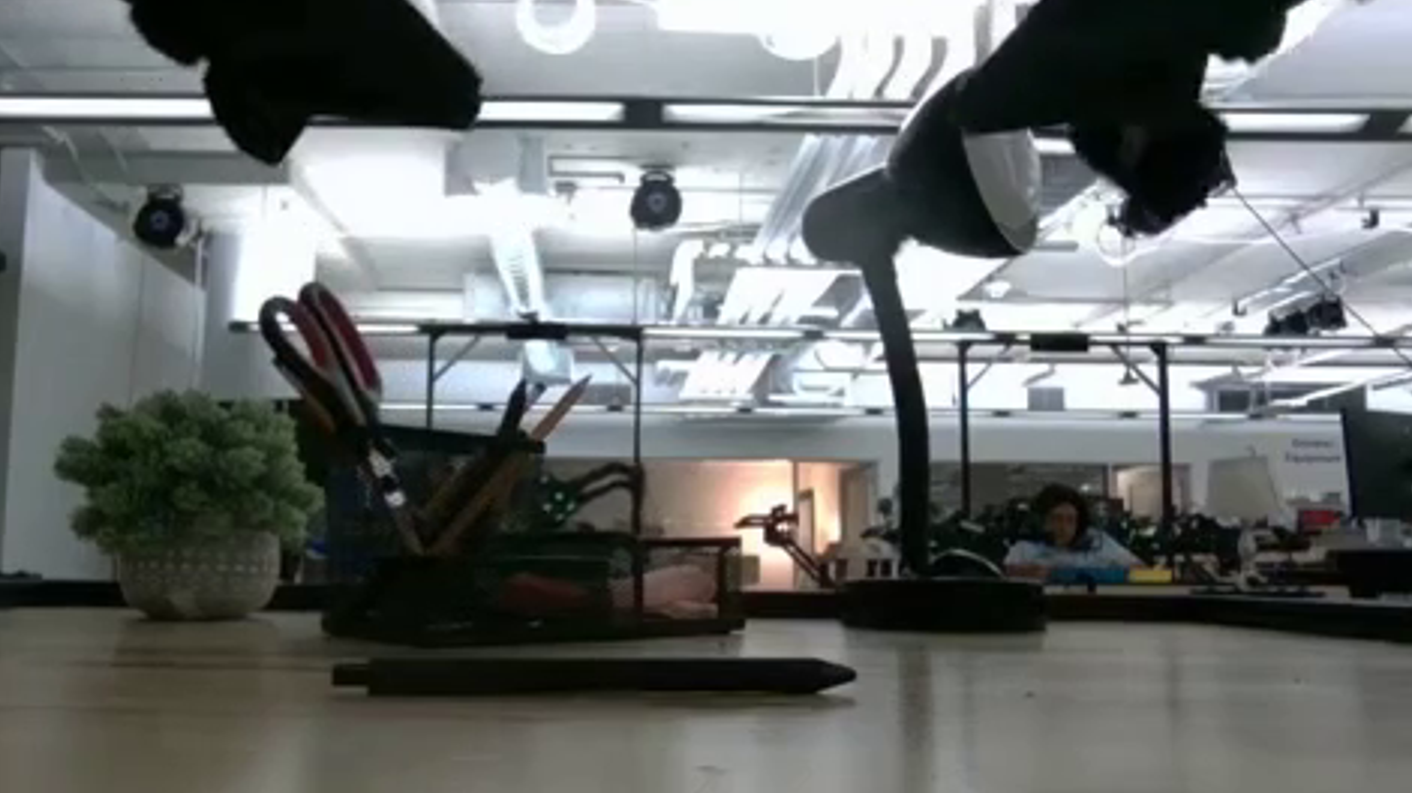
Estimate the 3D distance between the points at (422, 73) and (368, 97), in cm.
2.8
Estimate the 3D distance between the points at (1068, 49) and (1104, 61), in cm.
1.2
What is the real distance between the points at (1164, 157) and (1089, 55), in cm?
11.3
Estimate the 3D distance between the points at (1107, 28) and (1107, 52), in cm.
0.7
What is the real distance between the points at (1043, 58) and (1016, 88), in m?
0.012
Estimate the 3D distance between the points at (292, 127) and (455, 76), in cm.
12.0
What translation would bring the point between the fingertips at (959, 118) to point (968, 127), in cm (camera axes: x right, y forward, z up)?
0.2, -0.2, -0.4
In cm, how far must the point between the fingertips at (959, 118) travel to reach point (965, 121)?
0.5
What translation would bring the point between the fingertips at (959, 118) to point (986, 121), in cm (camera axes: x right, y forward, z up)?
0.8, -0.4, -0.2
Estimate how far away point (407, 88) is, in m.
0.290
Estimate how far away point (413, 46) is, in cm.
28.8
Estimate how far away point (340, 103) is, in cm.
30.8
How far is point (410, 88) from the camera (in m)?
0.289
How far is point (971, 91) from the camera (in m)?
0.333
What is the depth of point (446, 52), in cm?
29.1
